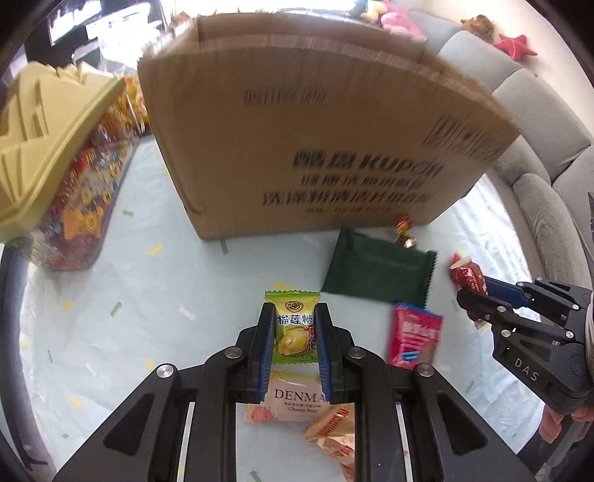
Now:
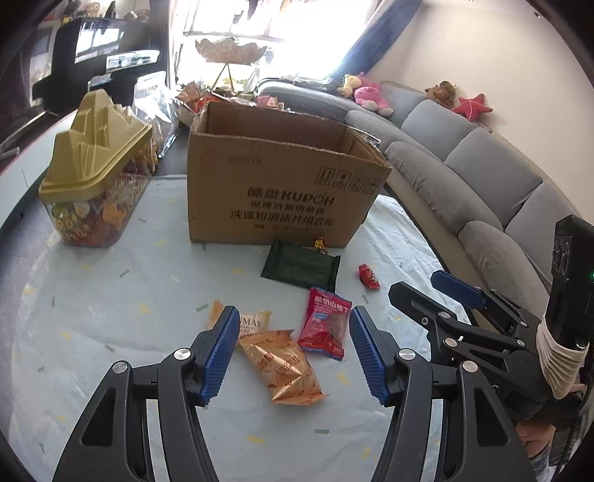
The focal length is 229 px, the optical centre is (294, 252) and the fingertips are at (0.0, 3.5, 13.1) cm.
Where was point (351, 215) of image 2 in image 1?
[454, 187]
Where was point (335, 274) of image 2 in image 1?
[428, 279]
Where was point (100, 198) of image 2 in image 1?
[56, 208]
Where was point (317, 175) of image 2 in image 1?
[431, 132]
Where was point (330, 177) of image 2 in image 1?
[449, 135]
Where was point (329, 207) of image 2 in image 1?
[431, 179]
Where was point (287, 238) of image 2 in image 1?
[357, 224]
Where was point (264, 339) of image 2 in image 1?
[332, 416]
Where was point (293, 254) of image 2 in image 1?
[370, 253]
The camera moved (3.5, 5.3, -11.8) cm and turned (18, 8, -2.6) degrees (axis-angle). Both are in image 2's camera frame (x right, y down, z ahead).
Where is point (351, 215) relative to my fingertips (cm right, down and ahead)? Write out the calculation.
Match in image 1: (454, 187)
Lens distortion: too large to triangulate
Depth by eye ≈ 29.1 cm
Right of the camera ≈ 7.5 cm
Down from the camera ≈ -4.8 cm
From the fingertips = (right, down, depth) - fingertips = (7.5, -4.8, 29.1) - (0.0, 3.5, 13.1) = (7.5, -8.3, 16.0) cm
Is that point where the fingertips would close? no
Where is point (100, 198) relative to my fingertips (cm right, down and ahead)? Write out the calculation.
Match in image 1: (56, 208)
Lens distortion: too large to triangulate
Depth by eye ≈ 19.6 cm
Right of the camera ≈ -23.3 cm
Down from the camera ≈ -6.5 cm
From the fingertips = (right, down, depth) - fingertips = (-23.3, -6.5, 19.6) - (0.0, 3.5, 13.1) = (-23.3, -10.0, 6.5) cm
Is that point where the fingertips would close? no
